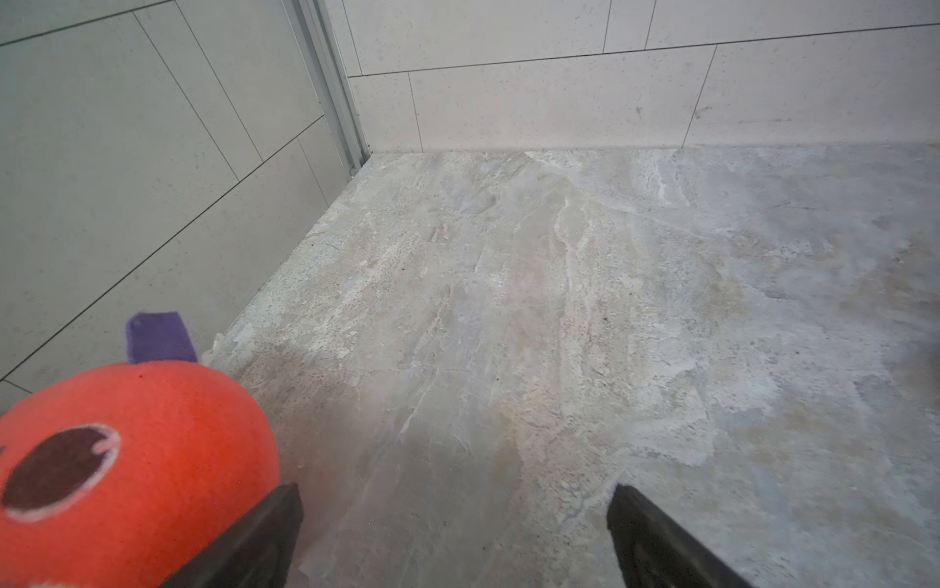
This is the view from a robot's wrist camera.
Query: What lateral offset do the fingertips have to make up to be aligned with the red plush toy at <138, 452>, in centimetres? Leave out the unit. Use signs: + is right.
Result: -9.2
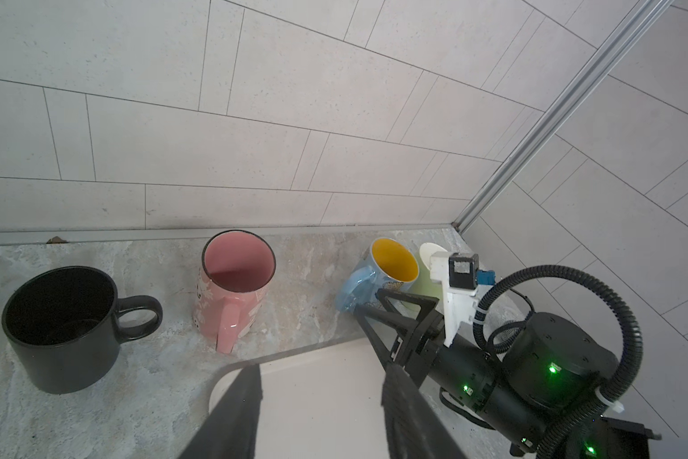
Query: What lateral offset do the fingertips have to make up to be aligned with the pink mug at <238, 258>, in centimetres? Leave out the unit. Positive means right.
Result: -11.1
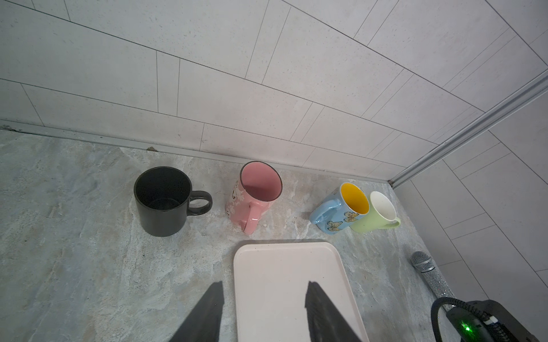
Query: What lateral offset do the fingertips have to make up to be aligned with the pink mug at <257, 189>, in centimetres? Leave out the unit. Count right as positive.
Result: -1.8
